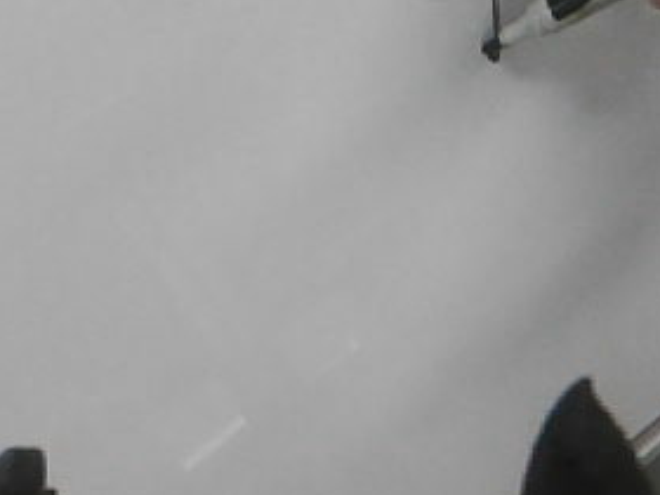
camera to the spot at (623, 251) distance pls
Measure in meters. Roughly 0.487 m.
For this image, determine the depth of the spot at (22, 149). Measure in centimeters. Roughly 34.7 cm.
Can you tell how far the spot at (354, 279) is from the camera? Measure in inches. Roughly 16.6 in.
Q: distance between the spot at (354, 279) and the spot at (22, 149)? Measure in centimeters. Roughly 13.3 cm.
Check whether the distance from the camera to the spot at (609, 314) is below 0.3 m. No.
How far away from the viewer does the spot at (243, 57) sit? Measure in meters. Roughly 0.378 m.
